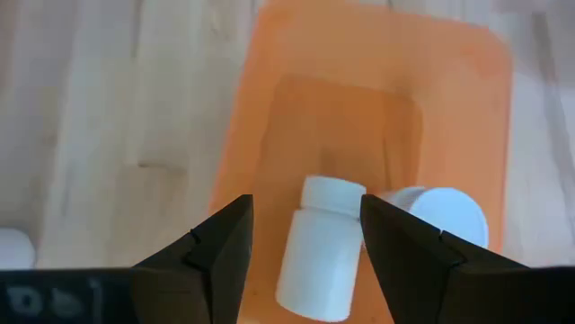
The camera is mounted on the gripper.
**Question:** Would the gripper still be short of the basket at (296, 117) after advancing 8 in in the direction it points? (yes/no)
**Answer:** no

